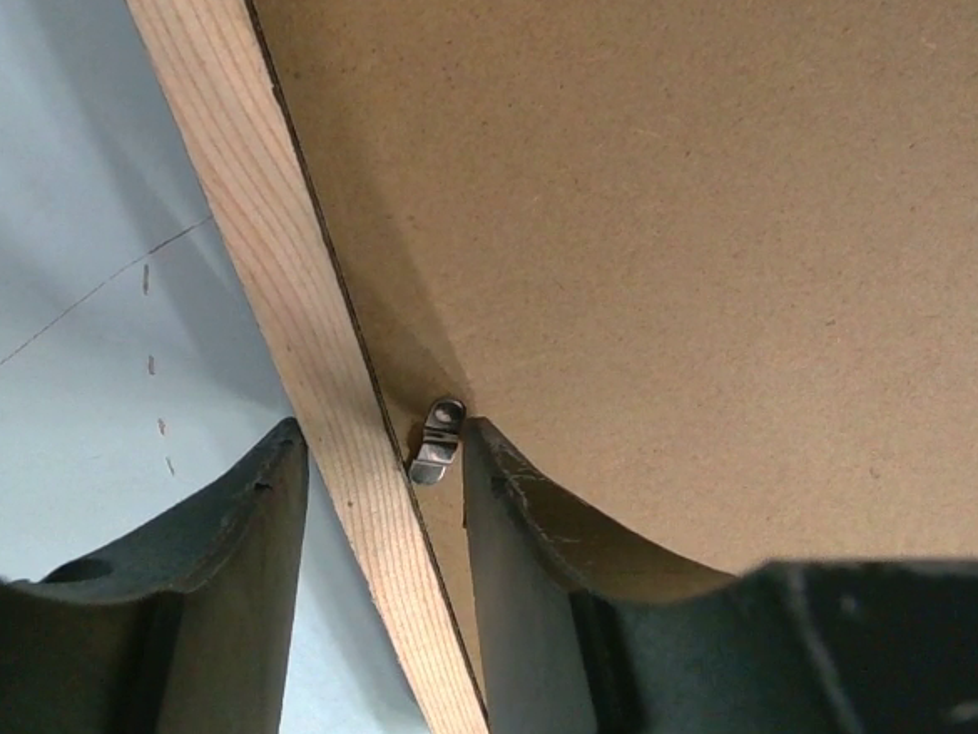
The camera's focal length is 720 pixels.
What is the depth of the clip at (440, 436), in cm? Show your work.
Actual size ≈ 2.1 cm
Edge pixels: (422, 485), (455, 400)
Size in pixels = √((455 − 422)² + (485 − 400)²) = 91 px
Depth = focal length × actual size ÷ size in pixels = 720 × 2.1 ÷ 91 = 16.6 cm
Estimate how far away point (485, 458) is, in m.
0.117
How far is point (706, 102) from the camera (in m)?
0.126
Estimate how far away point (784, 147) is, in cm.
13.2
